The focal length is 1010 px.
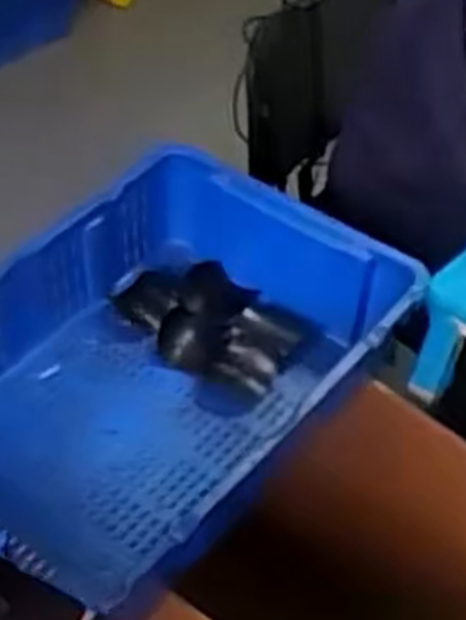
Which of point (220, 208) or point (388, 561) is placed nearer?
point (220, 208)

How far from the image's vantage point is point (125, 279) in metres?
1.509

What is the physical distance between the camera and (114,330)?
144.6 centimetres

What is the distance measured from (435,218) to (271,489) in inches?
22.35

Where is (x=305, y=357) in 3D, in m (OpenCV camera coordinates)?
(0.097, 0.067, 1.409)

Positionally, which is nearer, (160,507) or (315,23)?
(160,507)

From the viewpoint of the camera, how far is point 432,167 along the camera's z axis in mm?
1622

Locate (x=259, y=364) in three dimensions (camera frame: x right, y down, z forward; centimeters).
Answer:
(3.6, 7.6, 140.3)

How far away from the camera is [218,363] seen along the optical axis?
1.409m

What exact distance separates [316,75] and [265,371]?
0.645 metres

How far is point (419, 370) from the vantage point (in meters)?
1.417

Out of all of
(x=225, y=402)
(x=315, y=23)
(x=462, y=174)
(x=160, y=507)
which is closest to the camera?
(x=160, y=507)

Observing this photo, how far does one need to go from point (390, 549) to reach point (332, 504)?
12.4cm

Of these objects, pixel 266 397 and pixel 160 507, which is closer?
pixel 160 507

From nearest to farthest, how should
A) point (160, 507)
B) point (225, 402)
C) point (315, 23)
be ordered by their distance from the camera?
point (160, 507) < point (225, 402) < point (315, 23)

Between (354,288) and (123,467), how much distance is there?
0.404m

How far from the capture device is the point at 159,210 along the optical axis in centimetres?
149.9

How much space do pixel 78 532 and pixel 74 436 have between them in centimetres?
16.2

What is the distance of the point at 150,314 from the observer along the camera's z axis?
4.780ft

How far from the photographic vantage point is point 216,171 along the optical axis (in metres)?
1.454

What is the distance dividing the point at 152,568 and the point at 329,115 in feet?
3.316

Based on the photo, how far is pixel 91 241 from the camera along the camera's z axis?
4.730ft

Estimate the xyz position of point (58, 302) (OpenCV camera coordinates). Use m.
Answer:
(-0.250, -0.011, 1.432)
